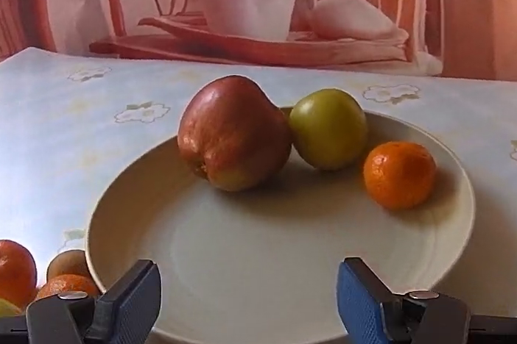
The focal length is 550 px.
[request] Wider than 2.2 cm? I mean the green fruit @ <329, 126>.
[reply] Yes
[request] What gripper opening do I need for the mandarin @ <398, 170>? (in cm) Use a full sentence.
[reply] The real-world width of the mandarin @ <398, 170> is close to 3.8 cm.
[request] How about the dark red apple @ <235, 136>, does it exceed 10 cm across?
[reply] No
[request] What is the distance between the camera and the cream plate @ <247, 265>? (in cm) Use a full sentence.
[reply] The cream plate @ <247, 265> appears at a camera distance of 26.8 cm.
[request] the depth at the mandarin @ <398, 170>? (in cm) Use a full sentence.
[reply] The camera is separated from the mandarin @ <398, 170> by 27.2 cm.
